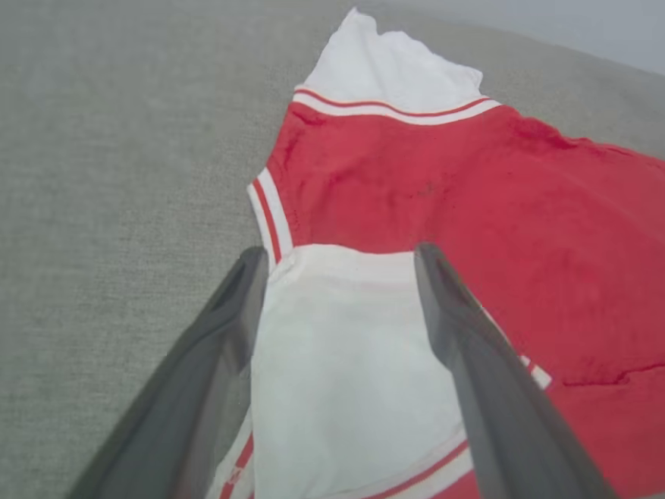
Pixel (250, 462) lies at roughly 15.7 centimeters from the camera.
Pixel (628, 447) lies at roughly 20.4 centimeters from the camera.
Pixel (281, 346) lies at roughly 18.0 centimeters from the camera.
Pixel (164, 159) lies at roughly 21.7 centimeters from the camera.
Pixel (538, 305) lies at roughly 22.2 centimeters from the camera.
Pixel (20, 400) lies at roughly 15.9 centimeters from the camera.
